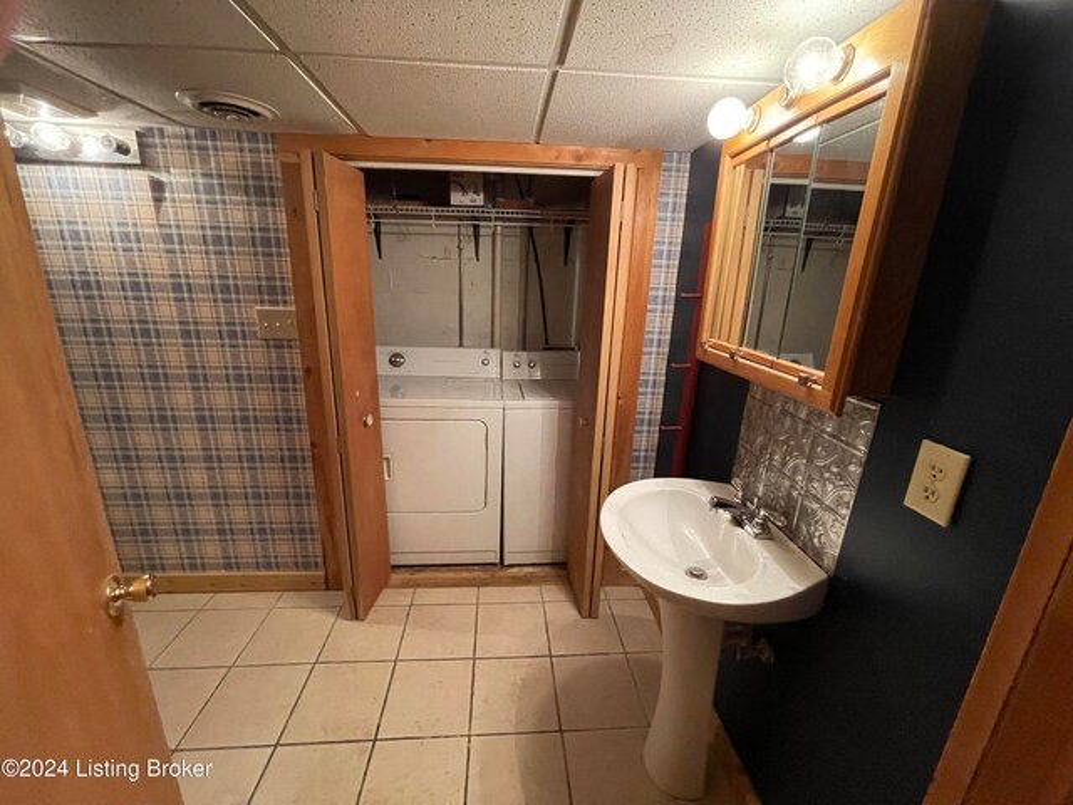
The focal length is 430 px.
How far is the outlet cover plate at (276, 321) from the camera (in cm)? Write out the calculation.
Opposite edges: (256, 323), (296, 323)
True size ≈ 17.1 cm
Size in pixels = 296 - 256 = 40 px
Distance = focal length · true size / size in pixels = 430 · 17.1 / 40 = 183.8 cm
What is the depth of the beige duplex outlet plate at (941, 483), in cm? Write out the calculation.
Opposite edges: (947, 446), (923, 517)
True size ≈ 13.3 cm
Size in pixels = √((947 - 923)² + (517 - 446)²) = 75 px
Distance = focal length · true size / size in pixels = 430 · 13.3 / 75 = 76.3 cm
